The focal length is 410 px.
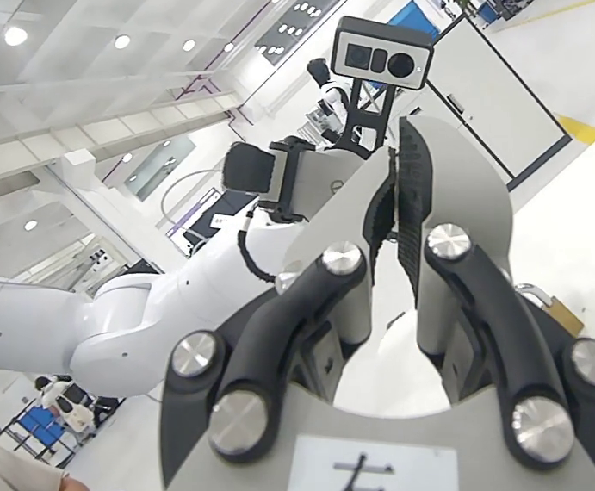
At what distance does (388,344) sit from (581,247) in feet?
0.938

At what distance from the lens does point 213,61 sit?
5.957 meters

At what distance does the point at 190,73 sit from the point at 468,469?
6.509 metres

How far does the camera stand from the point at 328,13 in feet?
17.537

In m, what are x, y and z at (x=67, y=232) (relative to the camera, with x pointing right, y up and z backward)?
(-3.127, 0.207, -6.185)

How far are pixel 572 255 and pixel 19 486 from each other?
159.9 centimetres

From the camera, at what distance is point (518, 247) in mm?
444

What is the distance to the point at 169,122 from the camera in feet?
19.841

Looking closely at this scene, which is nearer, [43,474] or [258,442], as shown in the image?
[258,442]

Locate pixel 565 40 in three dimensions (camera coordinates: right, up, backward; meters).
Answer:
(2.356, 1.750, -2.993)

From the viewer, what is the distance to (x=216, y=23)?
5442mm

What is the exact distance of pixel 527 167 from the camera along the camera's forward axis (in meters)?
2.022

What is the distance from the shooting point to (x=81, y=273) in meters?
6.163

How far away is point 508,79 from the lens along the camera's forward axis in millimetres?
1846

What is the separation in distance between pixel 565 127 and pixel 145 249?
15.137ft
